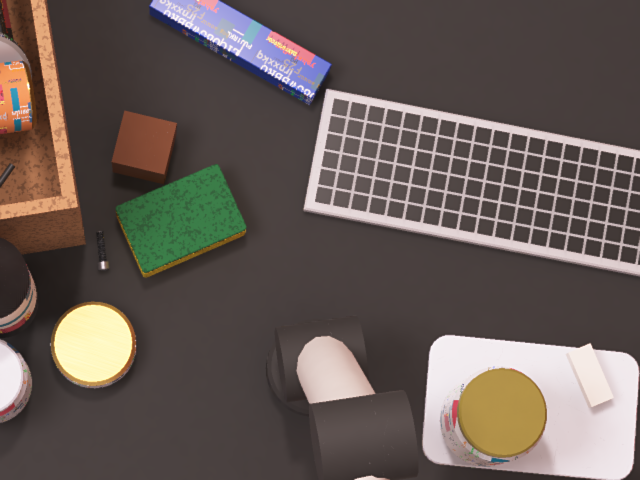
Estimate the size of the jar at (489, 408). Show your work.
True size ≈ 8.3 cm
Edge pixels: (472, 374), (514, 459)
Size in pixels = √((514 - 472)² + (459 - 374)²) = 95 px
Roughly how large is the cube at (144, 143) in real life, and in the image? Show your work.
True size ≈ 6.6 cm
Edge pixels: (136, 177), (151, 117)
Size in pixels = √((151 - 136)² + (177 - 117)²) = 62 px
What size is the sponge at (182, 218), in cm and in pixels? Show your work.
True size ≈ 11.6 cm
Edge pixels: (128, 243), (233, 197)
Size in pixels = √((233 - 128)² + (243 - 197)²) = 115 px
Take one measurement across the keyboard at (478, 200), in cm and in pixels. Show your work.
True size ≈ 13.0 cm
Edge pixels: (470, 243), (494, 122)
Size in pixels = √((494 - 470)² + (243 - 122)²) = 123 px
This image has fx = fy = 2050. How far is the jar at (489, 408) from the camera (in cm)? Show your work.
Depth = focal length · true size / size in pixels = 2050 · 8.3 / 95 = 179.1 cm
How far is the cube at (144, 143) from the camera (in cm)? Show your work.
Depth = focal length · true size / size in pixels = 2050 · 6.6 / 62 = 218.2 cm
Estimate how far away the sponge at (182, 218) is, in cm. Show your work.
Depth = focal length · true size / size in pixels = 2050 · 11.6 / 115 = 206.8 cm
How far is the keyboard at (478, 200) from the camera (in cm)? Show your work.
Depth = focal length · true size / size in pixels = 2050 · 13.0 / 123 = 216.7 cm
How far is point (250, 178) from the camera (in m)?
2.12
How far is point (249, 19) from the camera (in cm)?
211.6
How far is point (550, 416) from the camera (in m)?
1.88
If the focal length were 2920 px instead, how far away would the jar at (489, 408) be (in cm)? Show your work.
Depth = focal length · true size / size in pixels = 2920 · 8.3 / 95 = 255.1 cm
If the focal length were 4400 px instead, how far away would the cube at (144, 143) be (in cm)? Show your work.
Depth = focal length · true size / size in pixels = 4400 · 6.6 / 62 = 468.4 cm
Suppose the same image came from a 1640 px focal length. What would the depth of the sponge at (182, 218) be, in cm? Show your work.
Depth = focal length · true size / size in pixels = 1640 · 11.6 / 115 = 165.4 cm
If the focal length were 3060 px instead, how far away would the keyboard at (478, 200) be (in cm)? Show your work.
Depth = focal length · true size / size in pixels = 3060 · 13.0 / 123 = 323.4 cm
